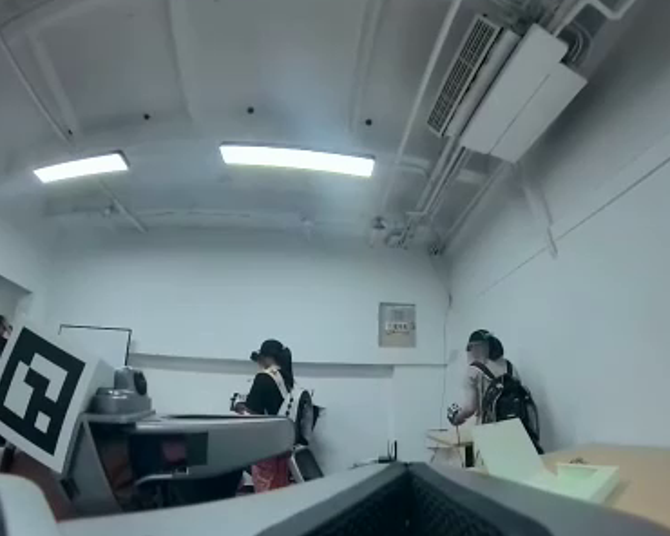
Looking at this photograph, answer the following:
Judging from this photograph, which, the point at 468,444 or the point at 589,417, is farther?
the point at 468,444

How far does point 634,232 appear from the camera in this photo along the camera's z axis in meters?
0.967

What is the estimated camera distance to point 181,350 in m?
3.152

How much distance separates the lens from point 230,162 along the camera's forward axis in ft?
7.811

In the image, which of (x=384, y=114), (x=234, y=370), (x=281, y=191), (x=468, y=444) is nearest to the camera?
(x=468, y=444)

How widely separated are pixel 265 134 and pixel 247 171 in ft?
1.785

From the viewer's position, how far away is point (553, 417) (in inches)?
52.06

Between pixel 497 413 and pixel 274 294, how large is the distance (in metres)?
2.786

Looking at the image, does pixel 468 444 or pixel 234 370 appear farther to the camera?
pixel 234 370

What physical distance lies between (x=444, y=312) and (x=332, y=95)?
2.775 meters

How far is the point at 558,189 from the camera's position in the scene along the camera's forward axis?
1.680 meters

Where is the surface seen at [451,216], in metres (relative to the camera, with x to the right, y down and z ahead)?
(1.449, -0.702, 3.303)

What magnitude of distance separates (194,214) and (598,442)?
4.410m

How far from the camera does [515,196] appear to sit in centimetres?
221.7

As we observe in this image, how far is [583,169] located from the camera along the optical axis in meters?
1.421

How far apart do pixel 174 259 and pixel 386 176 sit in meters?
2.868

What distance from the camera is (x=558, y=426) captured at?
1.249 meters

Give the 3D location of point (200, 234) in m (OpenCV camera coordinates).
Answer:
(-1.827, -0.484, 3.770)

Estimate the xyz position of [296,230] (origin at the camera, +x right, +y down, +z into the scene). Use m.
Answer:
(-0.522, -0.497, 3.798)

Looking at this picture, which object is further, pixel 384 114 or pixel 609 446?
pixel 384 114

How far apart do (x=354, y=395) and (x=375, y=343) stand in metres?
0.684

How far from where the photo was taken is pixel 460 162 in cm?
244.5

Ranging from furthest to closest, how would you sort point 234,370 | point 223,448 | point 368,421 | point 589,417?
point 234,370
point 368,421
point 589,417
point 223,448
